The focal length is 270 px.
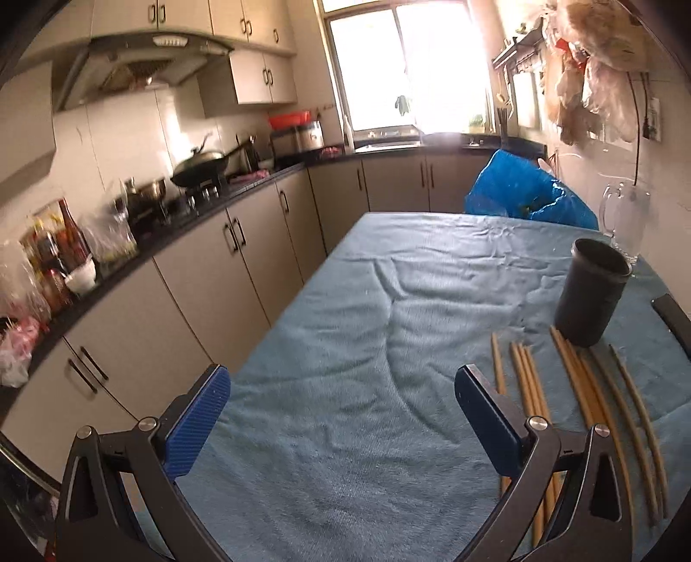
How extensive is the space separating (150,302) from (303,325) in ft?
2.170

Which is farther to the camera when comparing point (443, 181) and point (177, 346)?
point (443, 181)

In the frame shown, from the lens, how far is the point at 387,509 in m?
0.138

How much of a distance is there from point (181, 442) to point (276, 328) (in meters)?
0.266

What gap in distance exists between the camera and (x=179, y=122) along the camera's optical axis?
43.76 inches

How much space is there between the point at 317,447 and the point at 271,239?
3.913 feet

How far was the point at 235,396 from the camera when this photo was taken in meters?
0.243

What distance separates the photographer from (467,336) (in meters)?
0.265

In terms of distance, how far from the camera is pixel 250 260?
44.76 inches

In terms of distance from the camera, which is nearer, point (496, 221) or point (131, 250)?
point (496, 221)

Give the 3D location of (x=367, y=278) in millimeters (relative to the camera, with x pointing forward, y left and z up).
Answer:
(393, -35, 16)

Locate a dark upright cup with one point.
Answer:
(589,292)

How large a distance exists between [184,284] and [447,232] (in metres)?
0.829

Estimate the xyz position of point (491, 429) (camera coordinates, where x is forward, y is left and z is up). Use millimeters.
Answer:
(72, -51, -49)

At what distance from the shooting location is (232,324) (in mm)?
1049

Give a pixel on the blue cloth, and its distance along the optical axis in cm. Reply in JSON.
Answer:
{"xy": [367, 324], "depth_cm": 31.0}

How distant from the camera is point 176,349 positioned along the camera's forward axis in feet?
2.552

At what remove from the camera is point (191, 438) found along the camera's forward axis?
7.0 centimetres
